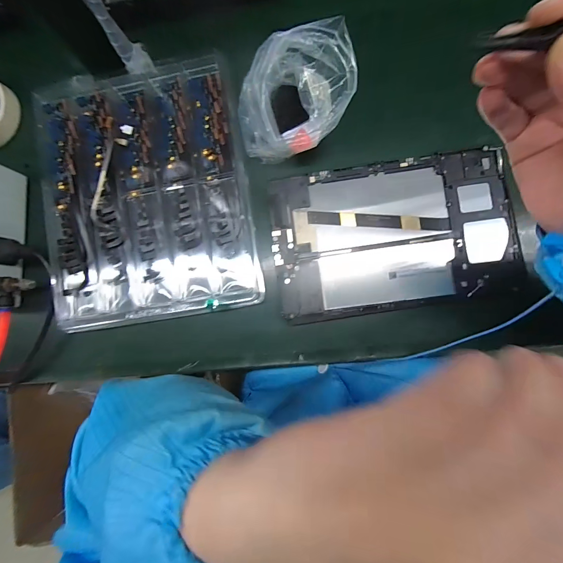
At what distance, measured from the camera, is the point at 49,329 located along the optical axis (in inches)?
12.58

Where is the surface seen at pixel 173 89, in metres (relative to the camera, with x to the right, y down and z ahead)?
(-0.121, -0.215, 0.325)

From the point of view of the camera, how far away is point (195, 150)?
31.9 cm

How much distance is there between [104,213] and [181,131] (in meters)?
0.124

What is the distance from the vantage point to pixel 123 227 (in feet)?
1.035

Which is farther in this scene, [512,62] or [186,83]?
[186,83]

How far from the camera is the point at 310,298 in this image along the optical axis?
30.1 centimetres

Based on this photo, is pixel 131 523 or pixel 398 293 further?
pixel 398 293

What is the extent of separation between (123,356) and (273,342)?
0.563ft

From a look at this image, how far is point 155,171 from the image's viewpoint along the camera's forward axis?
319 mm

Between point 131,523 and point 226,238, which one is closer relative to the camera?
point 131,523

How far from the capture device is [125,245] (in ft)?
1.035

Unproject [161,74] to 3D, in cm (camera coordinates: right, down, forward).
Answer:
(-13.7, -23.7, 33.1)

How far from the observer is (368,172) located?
0.303 m

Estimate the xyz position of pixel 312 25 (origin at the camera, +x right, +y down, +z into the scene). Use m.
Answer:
(0.027, -0.227, 0.258)

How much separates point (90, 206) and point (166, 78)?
16.7 centimetres

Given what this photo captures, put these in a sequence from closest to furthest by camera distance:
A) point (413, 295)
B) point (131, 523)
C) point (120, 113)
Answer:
point (131, 523) < point (413, 295) < point (120, 113)

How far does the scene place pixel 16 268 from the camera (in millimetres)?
335

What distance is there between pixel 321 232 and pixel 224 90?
7.65 inches

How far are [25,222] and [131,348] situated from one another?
0.663 feet

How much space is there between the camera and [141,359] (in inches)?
12.83

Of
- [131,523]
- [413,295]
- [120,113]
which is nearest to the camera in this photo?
[131,523]

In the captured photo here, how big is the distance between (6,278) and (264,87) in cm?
33.3
